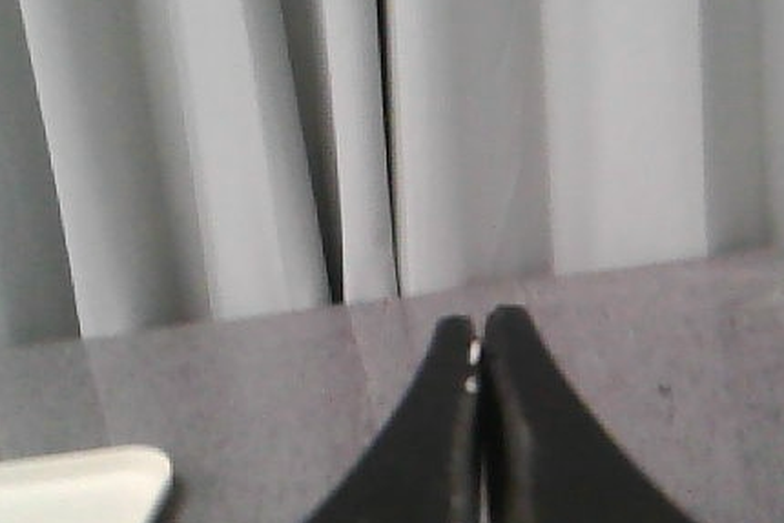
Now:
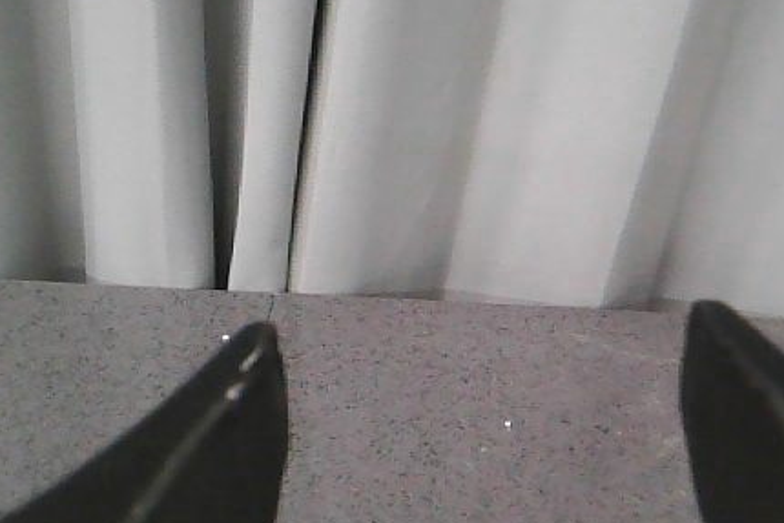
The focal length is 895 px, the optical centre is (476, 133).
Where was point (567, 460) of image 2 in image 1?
[697, 342]
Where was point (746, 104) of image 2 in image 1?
out of view
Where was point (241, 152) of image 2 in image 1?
[335, 153]
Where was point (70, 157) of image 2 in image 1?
[190, 204]
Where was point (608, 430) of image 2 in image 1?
[735, 320]
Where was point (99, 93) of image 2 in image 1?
[207, 120]
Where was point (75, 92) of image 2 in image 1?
[188, 129]
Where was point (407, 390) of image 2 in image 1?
hidden
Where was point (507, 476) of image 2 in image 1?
[638, 361]
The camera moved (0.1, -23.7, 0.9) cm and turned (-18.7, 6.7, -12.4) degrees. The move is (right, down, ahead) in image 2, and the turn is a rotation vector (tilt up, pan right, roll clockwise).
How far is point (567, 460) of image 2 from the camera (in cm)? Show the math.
Same point in image 1: (697, 342)
Lens distortion: small
With the camera's turn undone = (697, 342) rotated by (18.7, -6.7, 12.4) degrees = (567, 76)
Shift in y = 76 - 460 = -384 px
Pixels from centre = 76 - 133 = -57 px
Depth = (focal length * move down - pixels from centre * move ahead) / shift = (895 * (-23.7) - (-57) * 0.9) / (-384) = (-21211.5 - (-51.3)) / (-384) = -21160.2 / (-384) = 55.1 cm
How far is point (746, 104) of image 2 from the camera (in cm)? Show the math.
Same point in image 1: out of view, so can't triangulate
Depth by eye ≈ 64.5 cm
